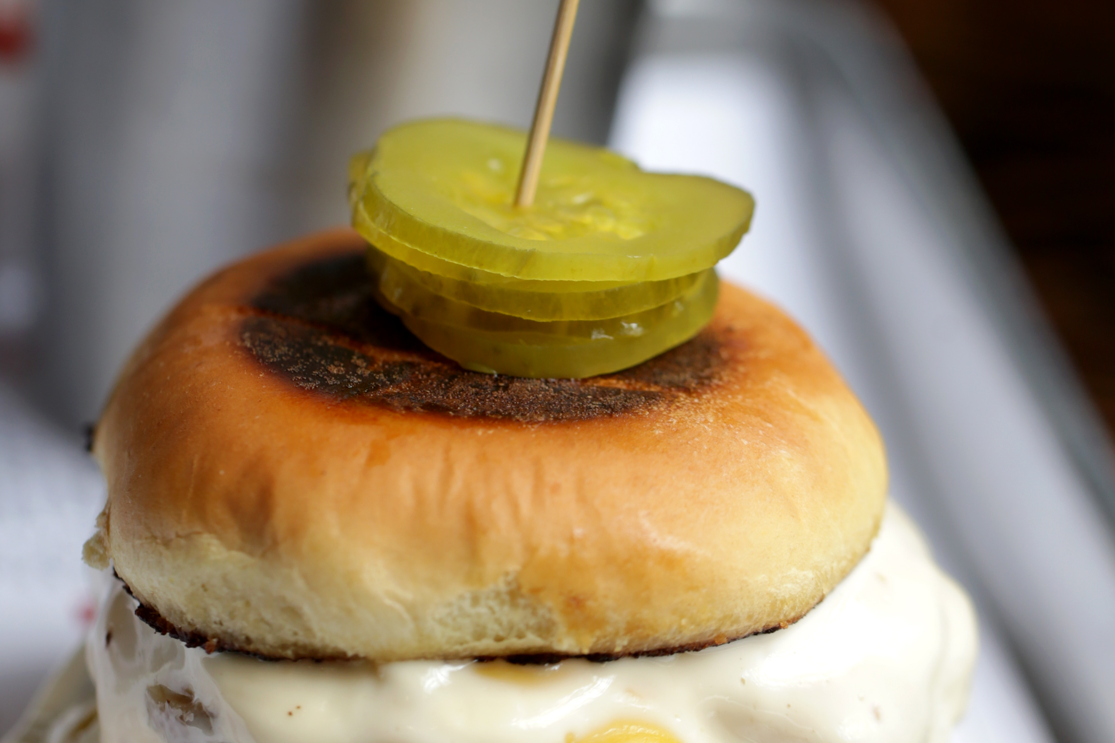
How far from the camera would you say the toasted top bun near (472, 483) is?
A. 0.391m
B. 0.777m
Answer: A.
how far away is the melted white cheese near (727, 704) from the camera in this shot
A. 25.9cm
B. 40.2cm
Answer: B.
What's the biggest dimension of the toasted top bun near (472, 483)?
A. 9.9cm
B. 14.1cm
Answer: A.
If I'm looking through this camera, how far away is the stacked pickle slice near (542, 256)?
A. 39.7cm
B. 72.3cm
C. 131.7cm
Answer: A.
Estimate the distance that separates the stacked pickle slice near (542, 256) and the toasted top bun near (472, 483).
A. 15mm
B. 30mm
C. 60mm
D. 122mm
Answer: B.
